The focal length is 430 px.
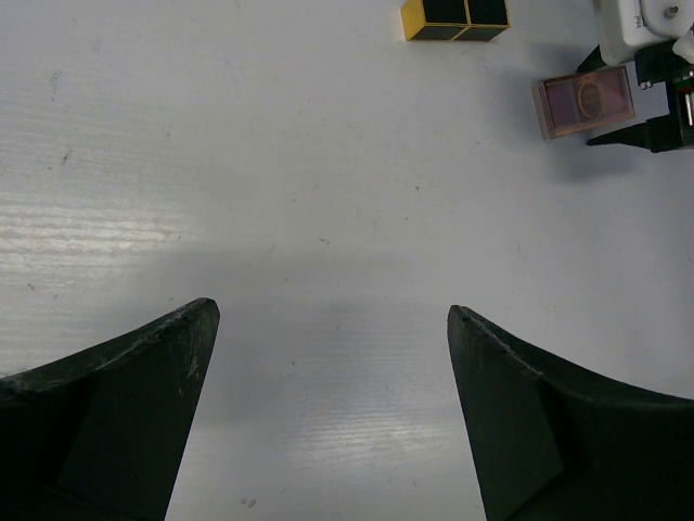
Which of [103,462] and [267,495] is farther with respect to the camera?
[267,495]

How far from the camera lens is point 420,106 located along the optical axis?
294mm

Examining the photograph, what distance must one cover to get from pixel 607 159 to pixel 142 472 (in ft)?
1.36

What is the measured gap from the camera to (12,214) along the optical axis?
0.661ft

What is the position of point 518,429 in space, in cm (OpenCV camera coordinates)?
(3.6, 3.4, 8.8)

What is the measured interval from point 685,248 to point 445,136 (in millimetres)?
298

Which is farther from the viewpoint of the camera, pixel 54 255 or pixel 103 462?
pixel 54 255

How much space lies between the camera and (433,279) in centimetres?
29.7

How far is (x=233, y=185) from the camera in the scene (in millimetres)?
243

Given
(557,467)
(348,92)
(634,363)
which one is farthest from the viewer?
(634,363)

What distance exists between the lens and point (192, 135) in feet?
0.77

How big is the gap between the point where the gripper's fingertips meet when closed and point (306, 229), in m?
0.12

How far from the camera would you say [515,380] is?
9.0cm

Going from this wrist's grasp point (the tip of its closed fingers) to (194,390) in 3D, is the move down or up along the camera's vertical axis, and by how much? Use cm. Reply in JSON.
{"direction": "down", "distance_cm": 2.2}

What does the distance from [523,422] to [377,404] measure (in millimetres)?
203

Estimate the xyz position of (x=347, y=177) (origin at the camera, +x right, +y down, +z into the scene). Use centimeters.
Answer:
(0.0, -5.5, 27.2)

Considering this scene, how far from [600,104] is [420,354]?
0.26 meters

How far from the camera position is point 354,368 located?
27.3 cm

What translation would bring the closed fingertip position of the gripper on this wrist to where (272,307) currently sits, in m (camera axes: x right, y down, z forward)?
(-0.038, 0.009, 0.102)

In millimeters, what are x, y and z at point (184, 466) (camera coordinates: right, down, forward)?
(-89, 111, 232)

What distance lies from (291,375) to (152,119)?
0.16 m

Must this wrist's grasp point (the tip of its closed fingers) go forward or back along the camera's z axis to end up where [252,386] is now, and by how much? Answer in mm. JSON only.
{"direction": "forward", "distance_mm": 98}

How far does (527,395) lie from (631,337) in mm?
375

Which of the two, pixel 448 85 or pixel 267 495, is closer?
pixel 267 495

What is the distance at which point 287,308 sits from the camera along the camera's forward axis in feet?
0.84

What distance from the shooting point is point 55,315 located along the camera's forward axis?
208 mm

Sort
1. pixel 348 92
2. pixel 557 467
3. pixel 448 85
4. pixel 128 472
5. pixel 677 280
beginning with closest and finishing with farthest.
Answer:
pixel 557 467
pixel 128 472
pixel 348 92
pixel 448 85
pixel 677 280
